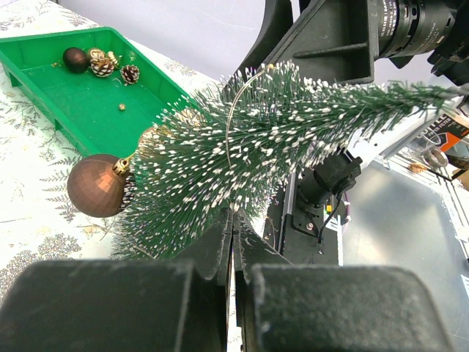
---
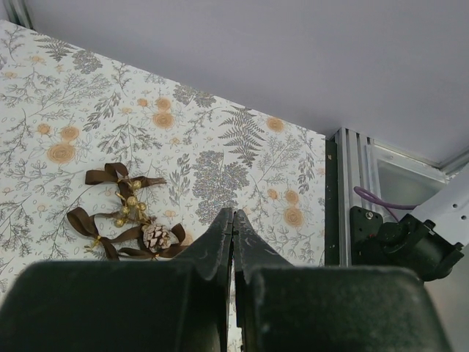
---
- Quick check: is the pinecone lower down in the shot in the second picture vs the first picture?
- yes
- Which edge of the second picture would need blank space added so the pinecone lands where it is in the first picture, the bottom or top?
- bottom
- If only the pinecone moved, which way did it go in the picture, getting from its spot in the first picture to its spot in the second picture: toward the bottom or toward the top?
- toward the bottom
